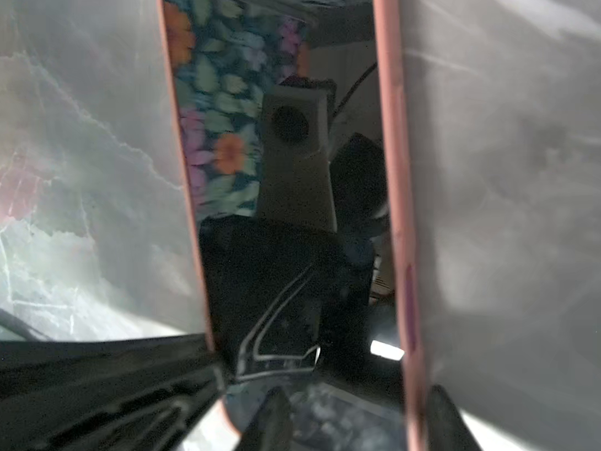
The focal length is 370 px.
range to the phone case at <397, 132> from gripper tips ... 6.6 centimetres
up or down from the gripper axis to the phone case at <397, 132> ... up
